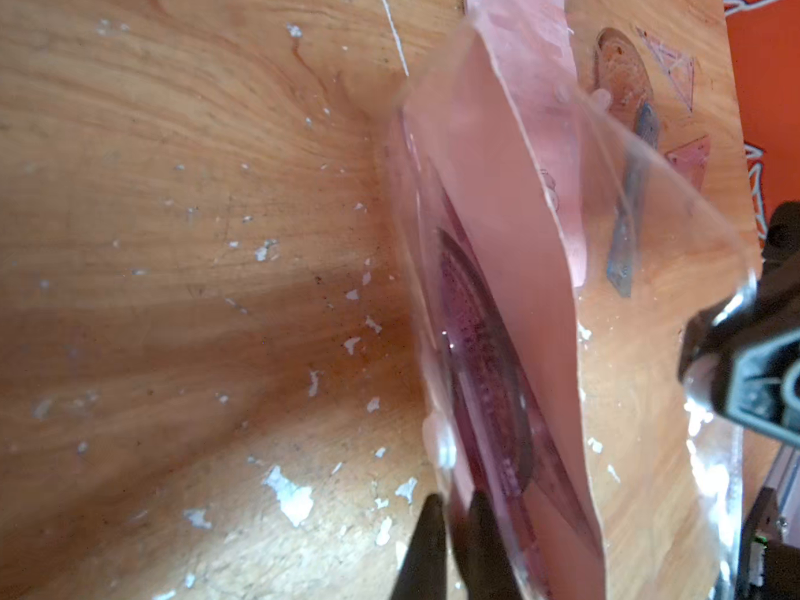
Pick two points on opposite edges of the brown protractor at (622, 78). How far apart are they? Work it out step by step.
Actual span ≈ 6.5 cm
Edges: (599, 34), (639, 110)
Apparent span = √((639 - 599)² + (110 - 34)²) = 86 px
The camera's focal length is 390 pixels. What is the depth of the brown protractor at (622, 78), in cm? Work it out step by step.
Distance = focal length · actual span / apparent span = 390 · 6.5 / 86 = 29.5 cm
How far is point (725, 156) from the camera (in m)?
0.461
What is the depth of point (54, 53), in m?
0.098
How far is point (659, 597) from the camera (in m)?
0.270
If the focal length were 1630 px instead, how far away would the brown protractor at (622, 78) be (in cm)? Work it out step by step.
Distance = focal length · actual span / apparent span = 1630 · 6.5 / 86 = 123.2 cm
